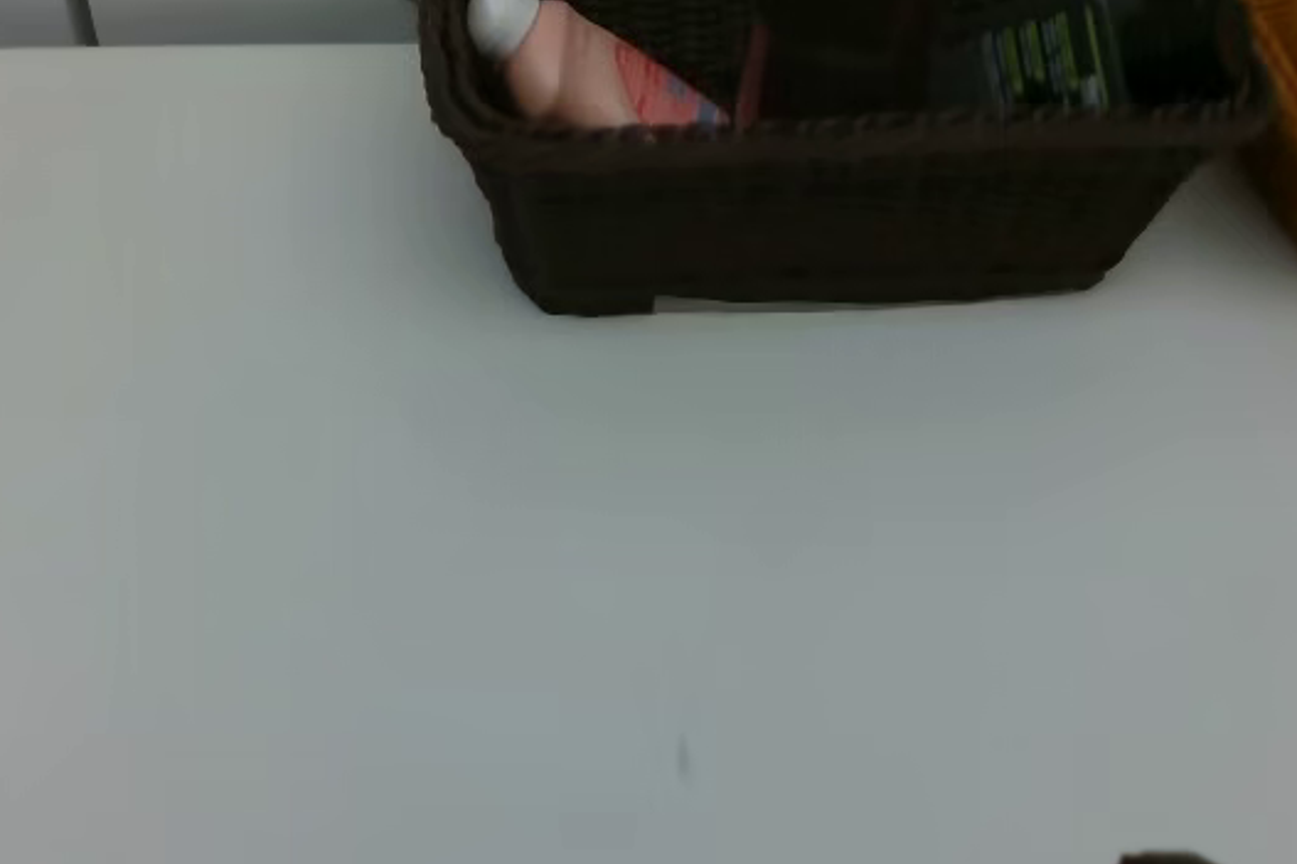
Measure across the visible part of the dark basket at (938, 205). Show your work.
Physical size ≈ 27.5 cm
Edge pixels: (441, 130), (1261, 130)
Apparent size = 1261 − 441 = 820 px
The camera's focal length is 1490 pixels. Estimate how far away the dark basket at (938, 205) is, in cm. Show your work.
Distance = focal length × physical size ÷ apparent size = 1490 × 27.5 ÷ 820 = 50.0 cm
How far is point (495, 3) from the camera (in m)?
0.546
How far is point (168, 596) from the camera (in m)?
0.490
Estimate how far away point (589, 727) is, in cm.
46.7
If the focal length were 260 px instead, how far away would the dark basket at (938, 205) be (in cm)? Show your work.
Distance = focal length × physical size ÷ apparent size = 260 × 27.5 ÷ 820 = 8.7 cm
